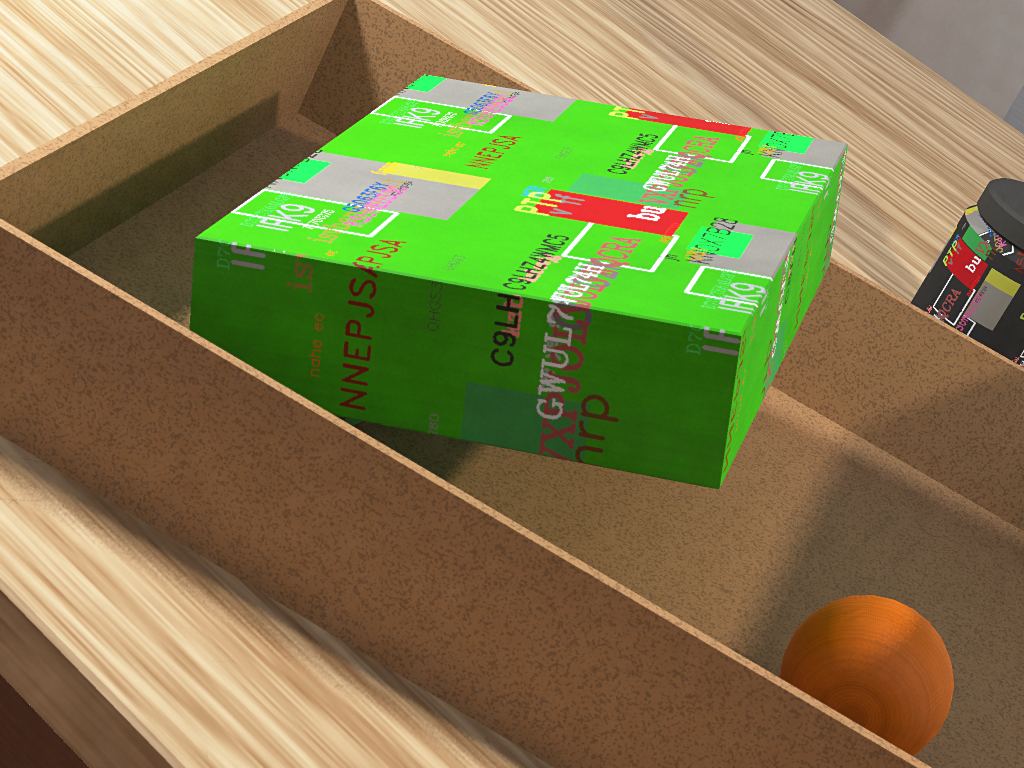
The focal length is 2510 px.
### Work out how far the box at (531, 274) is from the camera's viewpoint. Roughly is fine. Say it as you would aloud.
Nine hundred four millimetres.

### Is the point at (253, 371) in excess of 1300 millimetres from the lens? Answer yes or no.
No.

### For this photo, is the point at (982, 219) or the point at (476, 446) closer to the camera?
The point at (476, 446).

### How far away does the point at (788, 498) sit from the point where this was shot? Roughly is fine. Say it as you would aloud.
One thousand one hundred fifty-three millimetres.

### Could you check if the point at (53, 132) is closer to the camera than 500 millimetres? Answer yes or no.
No.

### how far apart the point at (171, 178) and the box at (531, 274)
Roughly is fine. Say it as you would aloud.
Two hundred eighty millimetres.

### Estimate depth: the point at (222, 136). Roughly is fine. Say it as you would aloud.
One thousand one hundred seventy millimetres.

